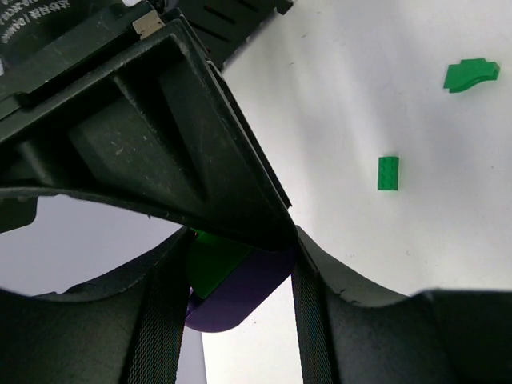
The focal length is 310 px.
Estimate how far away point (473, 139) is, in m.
0.248
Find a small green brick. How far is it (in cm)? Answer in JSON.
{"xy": [388, 173], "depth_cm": 29.2}
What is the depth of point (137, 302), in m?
0.076
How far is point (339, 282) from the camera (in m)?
0.082
